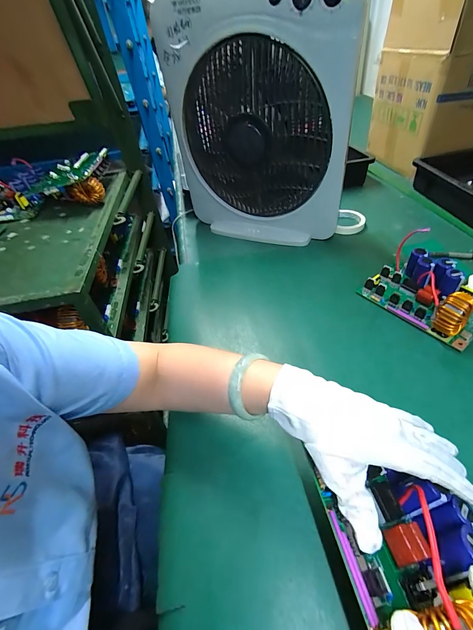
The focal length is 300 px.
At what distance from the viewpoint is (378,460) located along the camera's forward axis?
0.23 m

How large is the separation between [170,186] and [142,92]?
24.1cm

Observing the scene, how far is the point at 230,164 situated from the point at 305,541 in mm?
666

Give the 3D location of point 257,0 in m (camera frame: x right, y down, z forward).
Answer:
(0.034, -0.472, 0.455)

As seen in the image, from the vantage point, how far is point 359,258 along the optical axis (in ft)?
2.12

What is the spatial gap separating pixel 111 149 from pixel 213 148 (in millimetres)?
299

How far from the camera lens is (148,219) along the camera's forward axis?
913mm

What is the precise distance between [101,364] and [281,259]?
1.566 ft

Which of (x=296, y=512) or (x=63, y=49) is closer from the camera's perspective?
(x=296, y=512)

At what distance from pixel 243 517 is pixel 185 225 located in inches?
26.83

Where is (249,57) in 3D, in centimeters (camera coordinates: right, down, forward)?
(2.6, -44.2, 51.9)

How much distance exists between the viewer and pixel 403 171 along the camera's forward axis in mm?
942

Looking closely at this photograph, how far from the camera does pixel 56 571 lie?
0.860ft

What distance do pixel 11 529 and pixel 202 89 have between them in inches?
27.24

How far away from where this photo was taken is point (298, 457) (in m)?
0.35

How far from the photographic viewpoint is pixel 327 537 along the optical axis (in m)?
0.29

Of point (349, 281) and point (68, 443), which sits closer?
point (68, 443)

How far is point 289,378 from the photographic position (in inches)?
10.86

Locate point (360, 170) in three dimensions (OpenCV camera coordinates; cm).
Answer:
(36.7, -41.9, 84.7)

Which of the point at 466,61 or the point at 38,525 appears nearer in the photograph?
the point at 38,525

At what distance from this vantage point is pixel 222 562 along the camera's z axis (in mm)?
291

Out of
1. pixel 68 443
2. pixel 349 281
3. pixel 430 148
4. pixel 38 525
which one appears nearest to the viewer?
pixel 38 525

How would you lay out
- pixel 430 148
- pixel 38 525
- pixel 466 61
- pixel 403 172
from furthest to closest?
1. pixel 403 172
2. pixel 430 148
3. pixel 466 61
4. pixel 38 525
